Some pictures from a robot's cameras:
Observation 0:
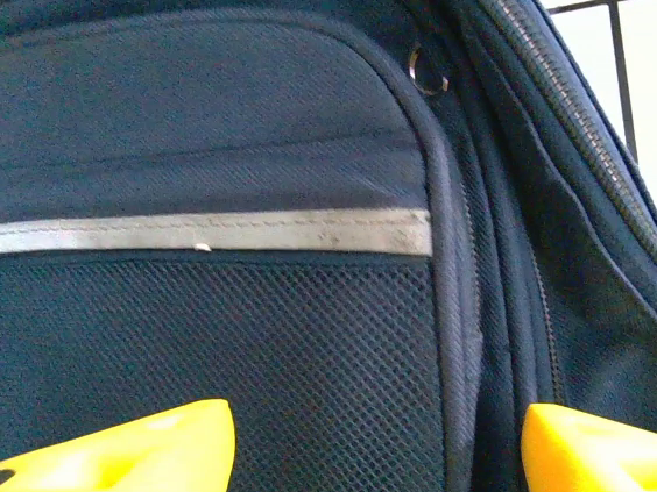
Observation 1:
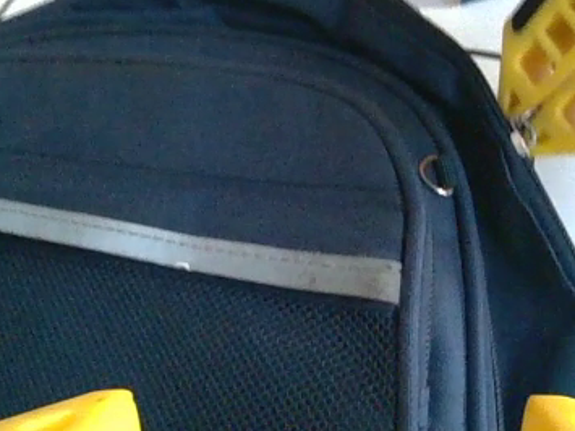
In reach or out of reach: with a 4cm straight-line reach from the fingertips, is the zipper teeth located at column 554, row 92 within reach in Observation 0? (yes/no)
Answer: no
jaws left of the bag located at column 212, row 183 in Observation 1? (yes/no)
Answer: no
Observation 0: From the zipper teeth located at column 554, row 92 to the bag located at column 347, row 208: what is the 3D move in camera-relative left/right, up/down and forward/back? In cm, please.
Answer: left: 4.3cm; down: 2.3cm; forward: 0.9cm
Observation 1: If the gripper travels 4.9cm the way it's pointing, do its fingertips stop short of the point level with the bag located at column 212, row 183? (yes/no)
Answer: yes
